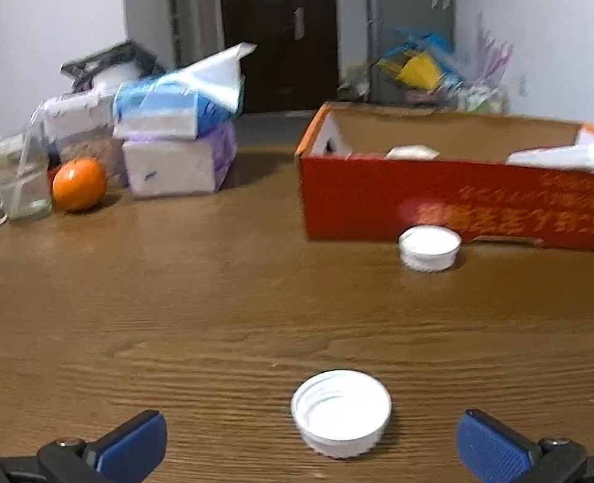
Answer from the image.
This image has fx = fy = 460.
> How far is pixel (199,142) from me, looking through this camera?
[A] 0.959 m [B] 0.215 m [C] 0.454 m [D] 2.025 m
[C] 0.454 m
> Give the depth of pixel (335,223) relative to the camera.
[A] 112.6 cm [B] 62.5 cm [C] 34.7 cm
[C] 34.7 cm
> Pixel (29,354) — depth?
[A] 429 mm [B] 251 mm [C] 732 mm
[B] 251 mm
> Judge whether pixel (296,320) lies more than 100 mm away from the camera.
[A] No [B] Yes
[B] Yes
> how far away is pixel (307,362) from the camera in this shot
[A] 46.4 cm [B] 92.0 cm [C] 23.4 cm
[C] 23.4 cm
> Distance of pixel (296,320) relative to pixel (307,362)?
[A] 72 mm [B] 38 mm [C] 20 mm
[B] 38 mm
